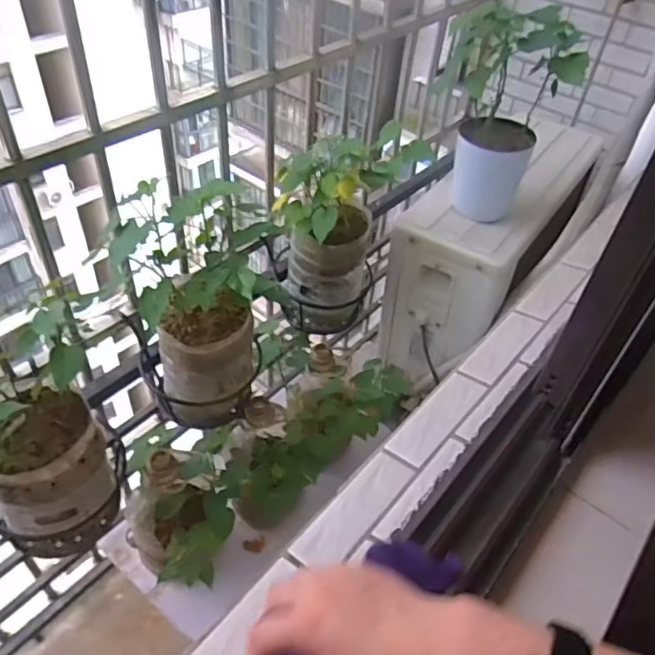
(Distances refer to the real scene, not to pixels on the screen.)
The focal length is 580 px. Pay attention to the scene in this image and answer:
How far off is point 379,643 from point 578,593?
21.7cm

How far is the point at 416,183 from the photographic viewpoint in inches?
63.87

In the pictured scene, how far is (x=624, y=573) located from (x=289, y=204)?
77.6 centimetres

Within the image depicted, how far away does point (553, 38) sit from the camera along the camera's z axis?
908 mm

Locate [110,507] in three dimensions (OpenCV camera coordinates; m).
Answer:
(-0.353, 0.294, 0.942)

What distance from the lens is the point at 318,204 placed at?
3.297 feet

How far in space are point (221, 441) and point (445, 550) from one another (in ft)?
2.23

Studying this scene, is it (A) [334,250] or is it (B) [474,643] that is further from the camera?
(A) [334,250]

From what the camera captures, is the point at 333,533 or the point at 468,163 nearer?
the point at 333,533

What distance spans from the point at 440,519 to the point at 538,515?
88 millimetres

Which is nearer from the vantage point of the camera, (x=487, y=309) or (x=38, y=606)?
(x=487, y=309)

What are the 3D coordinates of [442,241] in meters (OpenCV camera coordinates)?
(0.216, -0.161, 1.086)

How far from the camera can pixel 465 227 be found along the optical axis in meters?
1.14

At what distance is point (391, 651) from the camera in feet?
1.15

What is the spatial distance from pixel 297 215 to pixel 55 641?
106.8 centimetres

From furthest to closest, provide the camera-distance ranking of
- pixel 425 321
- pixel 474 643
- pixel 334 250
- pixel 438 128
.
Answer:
pixel 438 128, pixel 425 321, pixel 334 250, pixel 474 643

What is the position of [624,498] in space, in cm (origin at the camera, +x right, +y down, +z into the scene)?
(28.4, 16.3, 55.1)

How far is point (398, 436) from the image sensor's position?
0.62 metres

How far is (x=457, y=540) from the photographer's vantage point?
502mm

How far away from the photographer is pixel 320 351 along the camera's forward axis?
3.980 ft

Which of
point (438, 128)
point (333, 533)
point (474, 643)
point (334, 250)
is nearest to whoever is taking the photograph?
point (474, 643)

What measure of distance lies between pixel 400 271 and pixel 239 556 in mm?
679

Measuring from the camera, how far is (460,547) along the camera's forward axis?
1.624 feet
